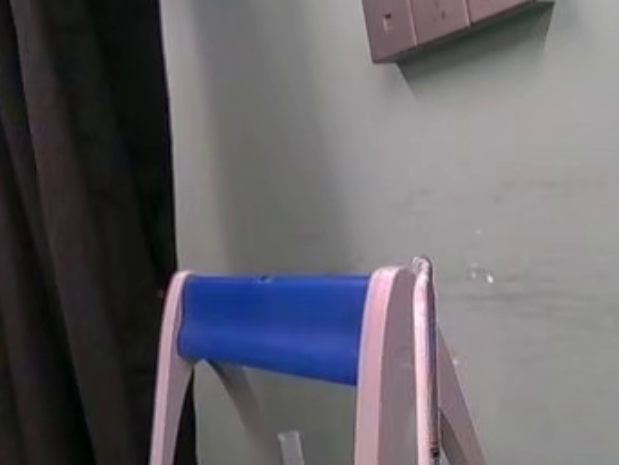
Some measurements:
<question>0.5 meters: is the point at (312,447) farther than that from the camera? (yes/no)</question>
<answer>Yes.</answer>
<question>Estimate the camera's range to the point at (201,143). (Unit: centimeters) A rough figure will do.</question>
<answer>Roughly 143 centimeters.</answer>
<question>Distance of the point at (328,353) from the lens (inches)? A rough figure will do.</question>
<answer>Roughly 18 inches.</answer>
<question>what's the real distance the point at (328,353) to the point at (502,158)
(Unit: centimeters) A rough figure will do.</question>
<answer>Roughly 45 centimeters.</answer>
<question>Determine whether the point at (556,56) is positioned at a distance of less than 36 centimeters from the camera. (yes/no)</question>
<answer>No.</answer>
